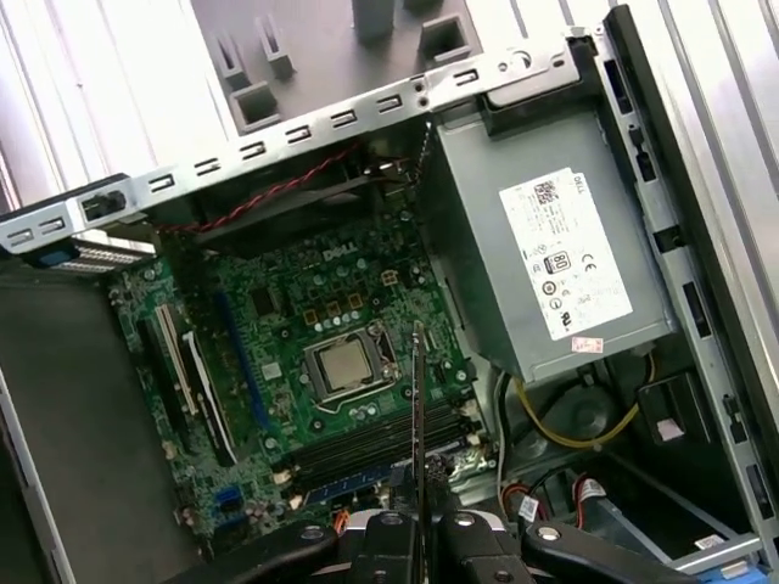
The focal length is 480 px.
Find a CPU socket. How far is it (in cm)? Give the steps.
Pixel: (349, 365)
Edge pixels: (311, 383), (392, 353)
Apparent size = sqrt((392 - 311)**2 + (383 - 353)**2) = 86 px
Actual size ~ 6.6 cm
Depth = focal length * actual size / apparent size = 480 * 6.6 / 86 = 36.8 cm
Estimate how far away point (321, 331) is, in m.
0.374
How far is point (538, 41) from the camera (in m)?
0.222
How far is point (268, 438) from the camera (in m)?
0.372
